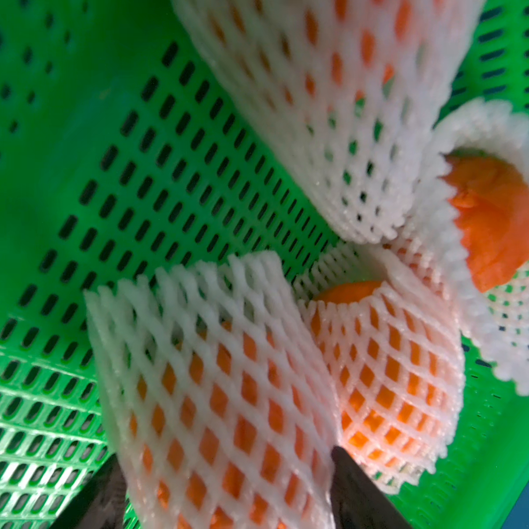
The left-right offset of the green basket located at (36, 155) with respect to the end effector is 0.05 m to the left.
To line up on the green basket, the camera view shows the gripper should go up.
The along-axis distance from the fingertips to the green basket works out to 0.02 m.
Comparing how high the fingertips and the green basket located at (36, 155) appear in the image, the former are lower.
